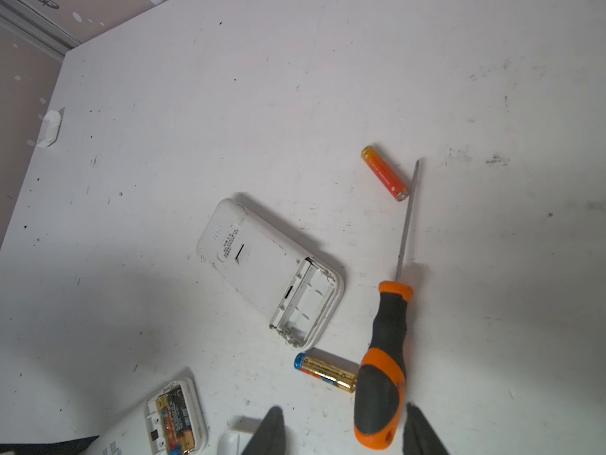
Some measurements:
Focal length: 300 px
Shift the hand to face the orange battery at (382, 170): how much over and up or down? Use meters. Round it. The move is 0.03 meters right and 0.04 meters up.
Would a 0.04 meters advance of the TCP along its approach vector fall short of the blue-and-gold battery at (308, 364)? yes
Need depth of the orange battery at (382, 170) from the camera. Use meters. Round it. Estimated at 0.19 meters.
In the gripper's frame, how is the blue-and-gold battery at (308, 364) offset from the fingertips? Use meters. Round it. In the gripper's frame, the offset from the fingertips to the blue-and-gold battery at (308, 364) is 0.02 meters left, 0.06 meters down and 0.08 meters forward.
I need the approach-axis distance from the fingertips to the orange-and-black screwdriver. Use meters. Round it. Roughly 0.04 meters.
